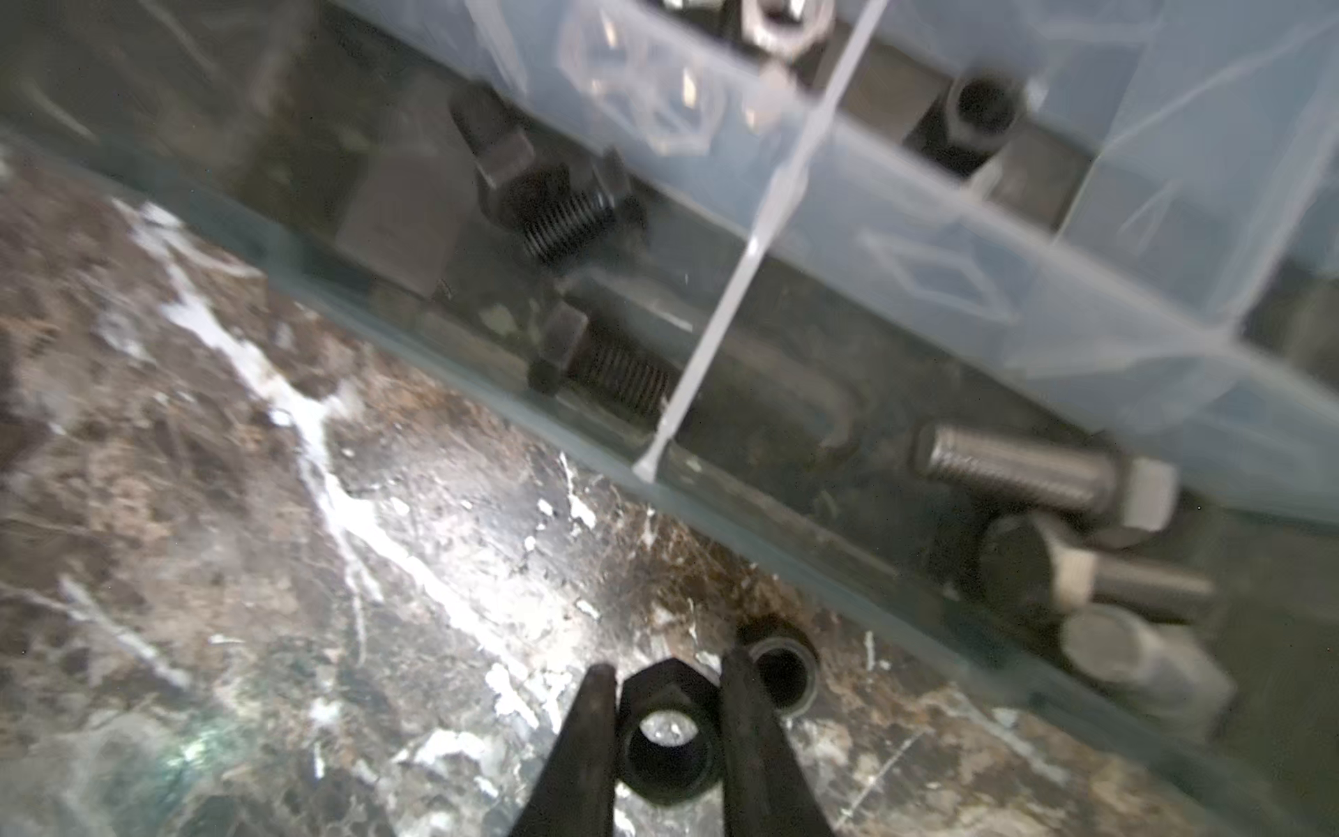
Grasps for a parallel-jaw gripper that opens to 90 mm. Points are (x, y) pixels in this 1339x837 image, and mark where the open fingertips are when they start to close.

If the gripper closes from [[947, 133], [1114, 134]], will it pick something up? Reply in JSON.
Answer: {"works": false, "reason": "finger_hits_object"}

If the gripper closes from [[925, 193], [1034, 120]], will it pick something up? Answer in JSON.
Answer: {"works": true}

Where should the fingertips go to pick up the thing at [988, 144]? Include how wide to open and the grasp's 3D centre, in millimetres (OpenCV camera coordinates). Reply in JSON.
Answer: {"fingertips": [[882, 124], [1047, 135]], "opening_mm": 44, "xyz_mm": [80, -71, 127]}

